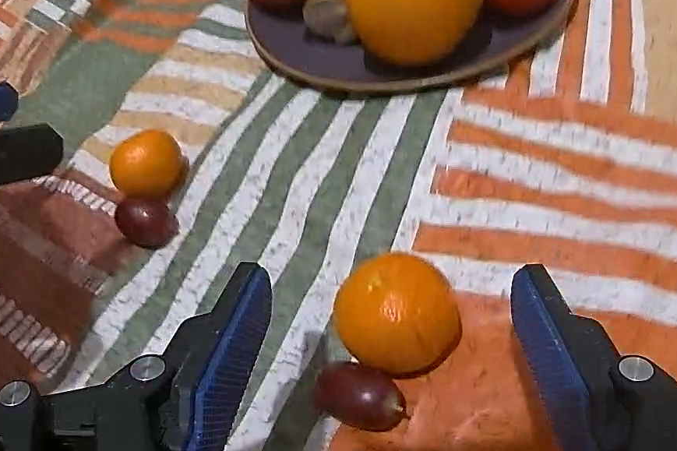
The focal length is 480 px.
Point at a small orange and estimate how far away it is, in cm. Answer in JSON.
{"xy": [395, 310], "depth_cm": 13.2}
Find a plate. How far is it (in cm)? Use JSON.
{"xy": [313, 61], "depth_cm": 23.9}
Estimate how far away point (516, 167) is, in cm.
18.4
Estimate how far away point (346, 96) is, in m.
0.226
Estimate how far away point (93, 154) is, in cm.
22.5
